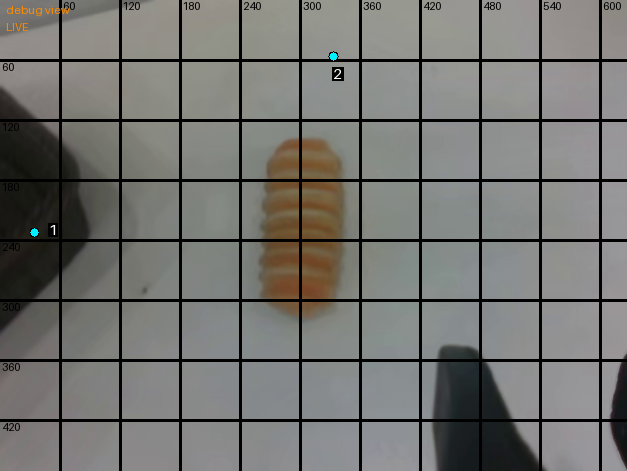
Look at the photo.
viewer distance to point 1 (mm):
449
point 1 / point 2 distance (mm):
301
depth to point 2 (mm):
557
